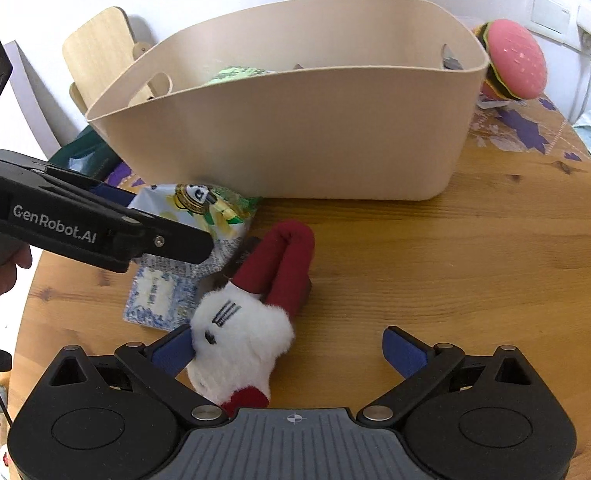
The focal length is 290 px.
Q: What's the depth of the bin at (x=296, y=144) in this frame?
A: Its depth is about 16.2 centimeters.
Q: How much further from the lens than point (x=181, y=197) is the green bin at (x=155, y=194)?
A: I'd need a view that shows the green bin, and this one doesn't.
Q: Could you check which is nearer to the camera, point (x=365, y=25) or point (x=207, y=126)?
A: Point (x=207, y=126), by the look of it.
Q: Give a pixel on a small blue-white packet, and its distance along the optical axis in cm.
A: (x=157, y=296), 18.2 centimeters
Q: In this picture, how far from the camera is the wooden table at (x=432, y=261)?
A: 17.9 centimeters from the camera.
